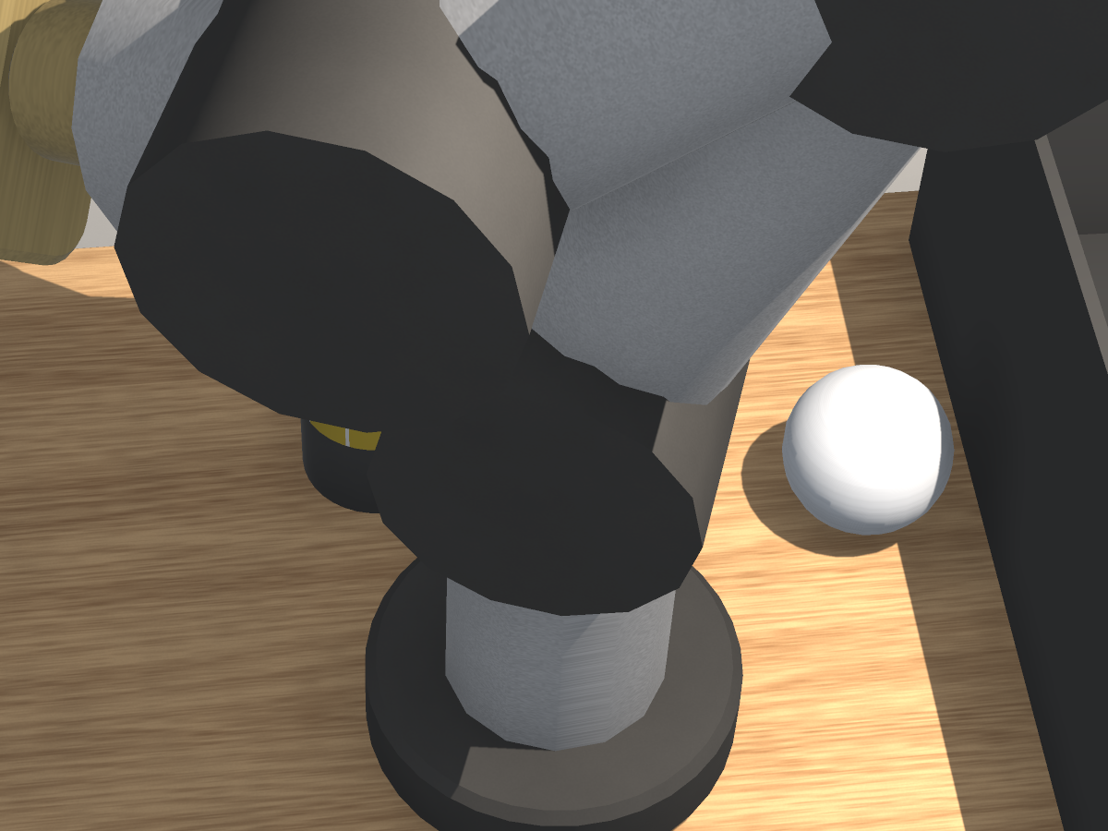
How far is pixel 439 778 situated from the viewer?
948 mm

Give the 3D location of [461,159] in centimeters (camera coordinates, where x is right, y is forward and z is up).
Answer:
(-2.2, 63.2, 6.0)

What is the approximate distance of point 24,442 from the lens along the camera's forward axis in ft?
3.540

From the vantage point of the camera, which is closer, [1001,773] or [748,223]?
[748,223]

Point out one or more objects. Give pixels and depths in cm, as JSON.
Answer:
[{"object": "ball", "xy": [868, 450], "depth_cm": 101.8}]

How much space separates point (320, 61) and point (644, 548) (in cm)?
24.0

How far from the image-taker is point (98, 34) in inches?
27.39

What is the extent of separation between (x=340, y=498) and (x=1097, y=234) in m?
0.358

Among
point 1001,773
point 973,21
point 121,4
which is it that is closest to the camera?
point 973,21

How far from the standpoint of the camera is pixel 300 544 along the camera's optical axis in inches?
41.44

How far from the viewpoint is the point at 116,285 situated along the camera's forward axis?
113.5 centimetres

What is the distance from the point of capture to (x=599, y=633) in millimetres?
905

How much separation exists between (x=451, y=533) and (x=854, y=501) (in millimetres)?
236

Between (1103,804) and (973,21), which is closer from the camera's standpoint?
(973,21)

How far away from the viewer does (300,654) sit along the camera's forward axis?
1020 millimetres

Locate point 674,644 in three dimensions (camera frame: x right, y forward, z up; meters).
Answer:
(0.044, 0.987, -0.084)

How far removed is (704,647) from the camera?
987mm

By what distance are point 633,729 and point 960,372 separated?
0.230 m
